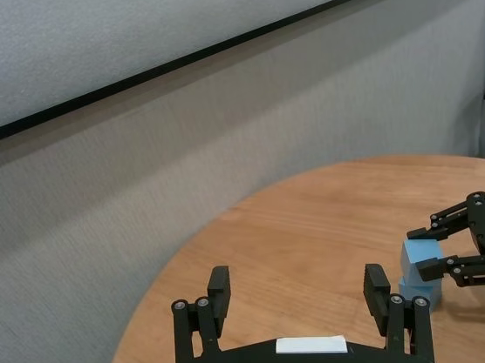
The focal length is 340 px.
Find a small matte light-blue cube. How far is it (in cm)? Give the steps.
Position in the image: (431, 292)
Edge pixels: (399, 291), (439, 299)
Size in pixels = √((439 - 399)² + (299 - 291)²) = 41 px
True size ≈ 4.0 cm
Depth = focal length · true size / size in pixels = 340 · 4.0 / 41 = 33.2 cm
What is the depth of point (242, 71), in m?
0.531
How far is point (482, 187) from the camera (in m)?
0.456
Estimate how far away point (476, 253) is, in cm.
36.8
